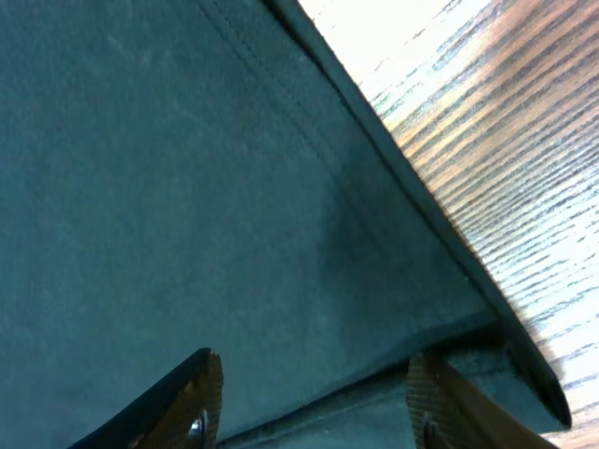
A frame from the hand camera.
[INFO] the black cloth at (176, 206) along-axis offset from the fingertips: 8.3 centimetres
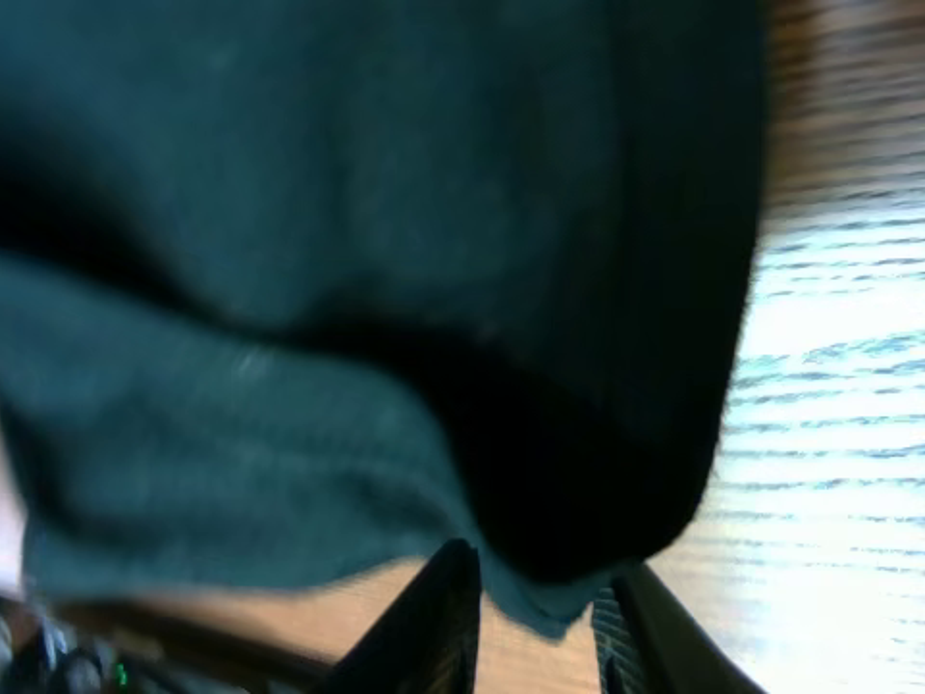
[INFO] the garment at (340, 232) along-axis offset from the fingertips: 5.8 centimetres
